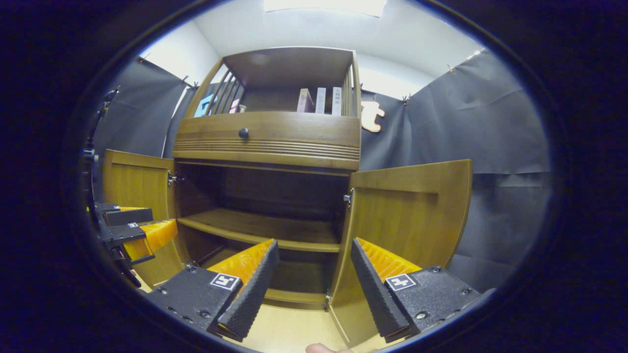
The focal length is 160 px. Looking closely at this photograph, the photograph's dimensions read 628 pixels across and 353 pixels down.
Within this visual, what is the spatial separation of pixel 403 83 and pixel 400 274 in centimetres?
183.3

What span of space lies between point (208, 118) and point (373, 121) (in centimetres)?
106.9

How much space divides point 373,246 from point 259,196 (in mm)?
579

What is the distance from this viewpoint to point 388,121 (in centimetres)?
106.5

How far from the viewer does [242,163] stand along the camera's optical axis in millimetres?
338

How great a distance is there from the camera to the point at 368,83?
114.6cm

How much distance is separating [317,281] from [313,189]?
0.44 meters

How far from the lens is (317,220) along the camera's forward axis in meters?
0.59

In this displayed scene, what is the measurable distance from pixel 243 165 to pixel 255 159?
0.125 ft

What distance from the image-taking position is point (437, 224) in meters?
0.11

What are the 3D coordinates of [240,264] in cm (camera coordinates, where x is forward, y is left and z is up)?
(8.9, 5.3, -6.9)

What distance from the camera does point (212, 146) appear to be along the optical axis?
1.089 ft

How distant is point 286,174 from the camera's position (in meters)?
0.63

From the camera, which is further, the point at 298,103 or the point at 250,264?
the point at 298,103

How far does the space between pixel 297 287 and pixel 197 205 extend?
502 millimetres

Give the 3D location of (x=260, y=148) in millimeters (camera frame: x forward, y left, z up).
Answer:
(340, 125, 84)

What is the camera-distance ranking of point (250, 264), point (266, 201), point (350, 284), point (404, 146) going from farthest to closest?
point (404, 146) → point (266, 201) → point (350, 284) → point (250, 264)

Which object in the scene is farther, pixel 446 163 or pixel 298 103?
pixel 298 103

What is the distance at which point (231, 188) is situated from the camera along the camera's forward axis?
619 millimetres

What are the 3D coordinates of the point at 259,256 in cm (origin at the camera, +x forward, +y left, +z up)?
(10.6, 4.4, -6.9)

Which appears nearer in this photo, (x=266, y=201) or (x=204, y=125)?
(x=204, y=125)

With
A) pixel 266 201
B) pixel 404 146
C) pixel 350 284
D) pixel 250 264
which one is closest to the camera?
pixel 250 264

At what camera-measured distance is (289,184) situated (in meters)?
0.63
